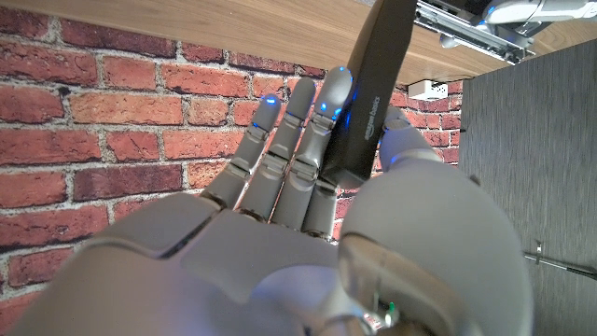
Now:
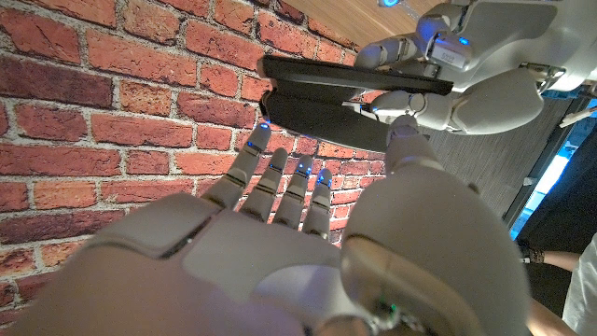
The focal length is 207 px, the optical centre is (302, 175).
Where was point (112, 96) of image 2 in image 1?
[182, 179]
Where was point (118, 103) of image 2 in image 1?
[187, 183]
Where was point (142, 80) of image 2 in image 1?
[204, 159]
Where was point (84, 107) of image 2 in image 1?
[161, 194]
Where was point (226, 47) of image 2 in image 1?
hidden
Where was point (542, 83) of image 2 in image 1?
out of view
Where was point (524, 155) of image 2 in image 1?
out of view
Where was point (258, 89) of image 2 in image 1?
hidden
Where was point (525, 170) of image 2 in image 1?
out of view
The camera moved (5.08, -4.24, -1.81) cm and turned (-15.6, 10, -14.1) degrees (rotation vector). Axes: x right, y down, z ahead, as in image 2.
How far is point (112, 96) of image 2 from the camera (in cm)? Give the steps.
Same point in image 1: (182, 179)
Lens distortion: small, but non-square pixels can throw off triangulation
Depth by eye ≈ 41.8 cm
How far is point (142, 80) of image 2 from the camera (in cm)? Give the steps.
Same point in image 1: (204, 159)
Lens distortion: small, but non-square pixels can throw off triangulation
Depth by eye ≈ 43.5 cm
